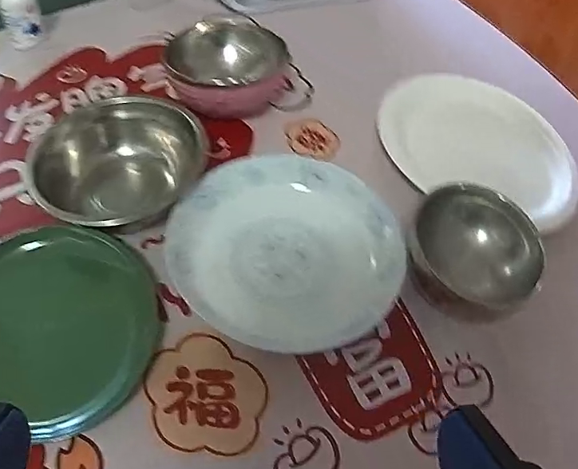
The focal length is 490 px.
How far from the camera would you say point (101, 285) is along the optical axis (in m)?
0.352

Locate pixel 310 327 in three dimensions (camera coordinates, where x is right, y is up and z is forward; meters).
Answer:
(0.016, -0.066, 0.346)

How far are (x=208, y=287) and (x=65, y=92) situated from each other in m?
0.313

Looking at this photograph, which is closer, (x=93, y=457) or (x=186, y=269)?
(x=93, y=457)

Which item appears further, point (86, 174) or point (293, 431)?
point (86, 174)

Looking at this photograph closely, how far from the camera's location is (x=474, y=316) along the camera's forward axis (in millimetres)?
330

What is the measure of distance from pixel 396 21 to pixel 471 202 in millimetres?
388

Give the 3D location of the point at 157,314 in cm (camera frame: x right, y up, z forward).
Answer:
(-9.8, -6.0, 35.3)

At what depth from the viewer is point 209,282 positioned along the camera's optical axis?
37.1 cm

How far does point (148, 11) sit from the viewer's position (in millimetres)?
623

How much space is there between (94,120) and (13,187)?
0.105 meters

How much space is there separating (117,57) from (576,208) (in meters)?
0.555

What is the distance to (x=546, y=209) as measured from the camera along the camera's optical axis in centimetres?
45.2

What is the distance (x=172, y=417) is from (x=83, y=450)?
0.066m

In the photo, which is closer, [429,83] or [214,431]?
[214,431]

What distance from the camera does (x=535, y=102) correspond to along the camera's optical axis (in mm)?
570

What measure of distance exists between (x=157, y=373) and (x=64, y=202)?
173 mm

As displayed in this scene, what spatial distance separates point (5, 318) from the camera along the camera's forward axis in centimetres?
32.8

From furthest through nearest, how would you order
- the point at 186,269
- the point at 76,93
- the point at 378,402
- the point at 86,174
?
the point at 76,93 → the point at 86,174 → the point at 186,269 → the point at 378,402

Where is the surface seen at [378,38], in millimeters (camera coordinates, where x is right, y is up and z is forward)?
(123, 261, 613)

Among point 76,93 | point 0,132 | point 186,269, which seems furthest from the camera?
point 76,93

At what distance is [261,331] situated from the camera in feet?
1.132

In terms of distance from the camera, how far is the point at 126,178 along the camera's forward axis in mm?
426
